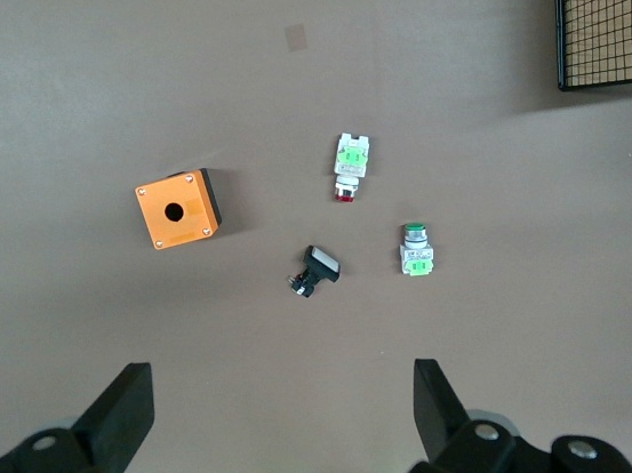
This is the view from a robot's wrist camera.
Which way, up or down in its own camera frame, should the end effector shift to point directly at the orange box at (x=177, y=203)?
Answer: up
What's the camera depth reading for the orange box? Use centimeters.
Answer: roughly 51.4 cm
How far do I shift left or right to line up with the orange box? Use centimeters.
Answer: left 14.9 cm
